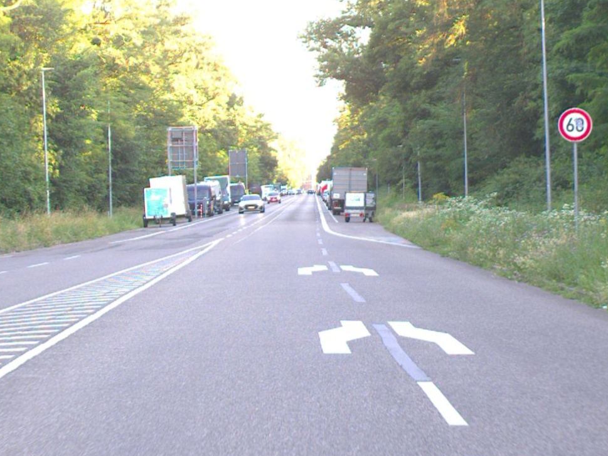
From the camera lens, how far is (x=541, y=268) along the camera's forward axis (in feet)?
130

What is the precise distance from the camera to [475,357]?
68.2 ft

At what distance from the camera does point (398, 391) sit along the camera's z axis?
17.1 metres

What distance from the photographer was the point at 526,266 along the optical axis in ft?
138

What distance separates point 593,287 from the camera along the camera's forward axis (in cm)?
3252

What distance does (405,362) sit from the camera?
66.0ft

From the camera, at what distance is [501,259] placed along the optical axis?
146 feet

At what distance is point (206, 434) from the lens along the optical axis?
14.2 meters

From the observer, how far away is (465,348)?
22.1 metres
